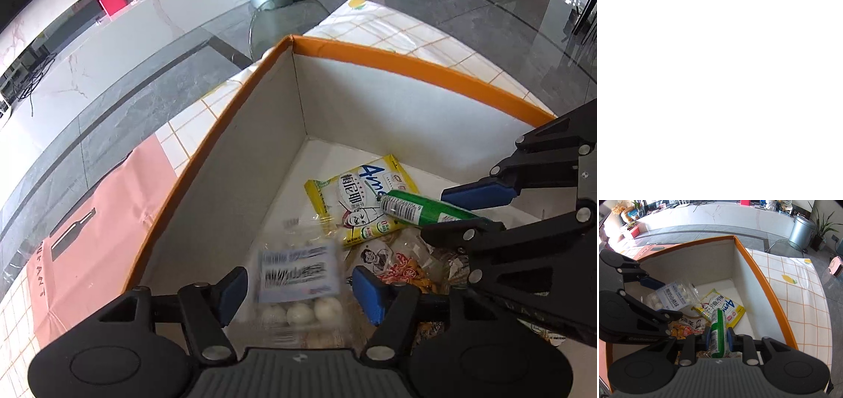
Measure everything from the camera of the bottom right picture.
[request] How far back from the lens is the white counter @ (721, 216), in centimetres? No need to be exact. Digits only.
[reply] 116
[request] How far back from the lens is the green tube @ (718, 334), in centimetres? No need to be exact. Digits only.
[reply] 12
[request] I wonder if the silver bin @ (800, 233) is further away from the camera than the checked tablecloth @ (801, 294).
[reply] yes
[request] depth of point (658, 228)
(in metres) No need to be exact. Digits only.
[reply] 1.42
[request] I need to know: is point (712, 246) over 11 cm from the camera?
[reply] yes
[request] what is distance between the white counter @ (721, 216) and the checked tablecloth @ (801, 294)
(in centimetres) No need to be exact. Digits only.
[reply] 143
